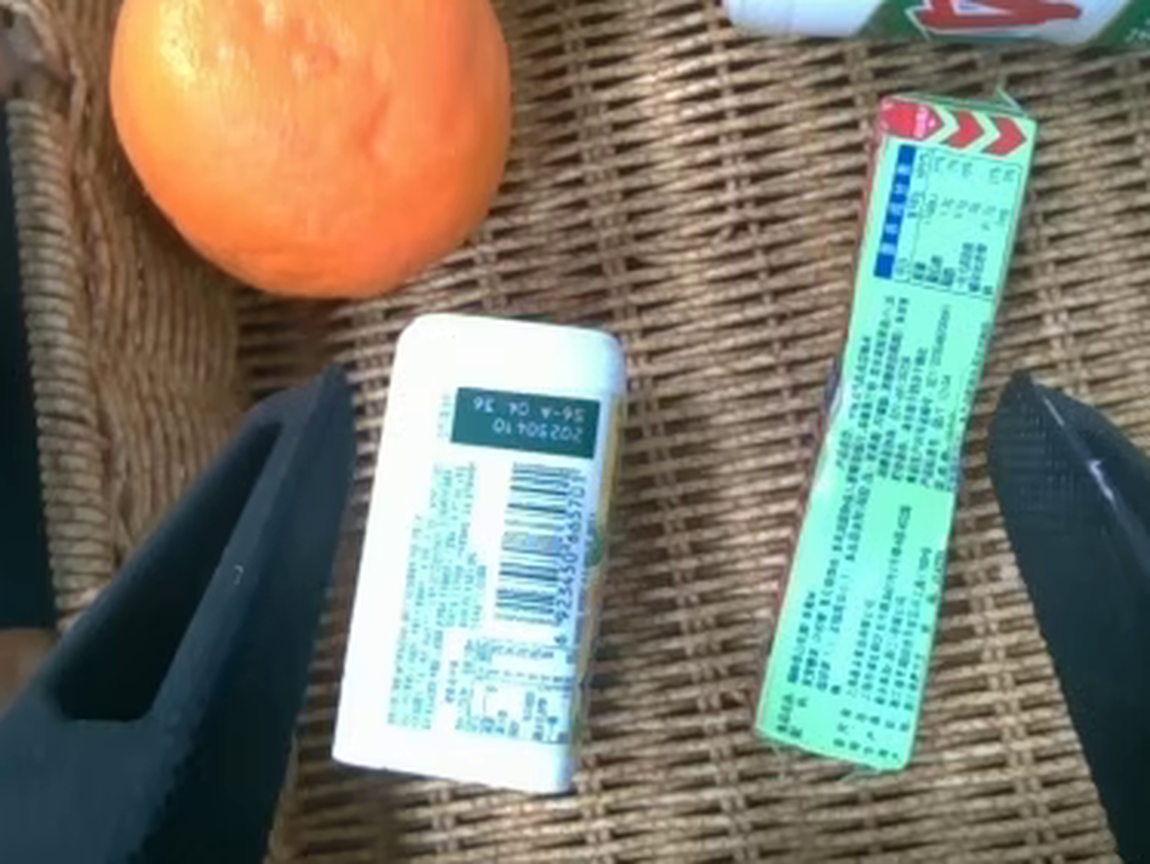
Query: Tell me which is bigger: the candy stick or the drink carton. Tell me briefly.
Result: Probably the candy stick.
Query: what is distance of the candy stick to the camera
Answer in cm. Answer in a sentence.
Result: I'd say 18.8cm.
Query: The drink carton less wide than 3cm?
Result: no
Query: Is the candy stick small enough across to fit a 1cm opening?
Result: no
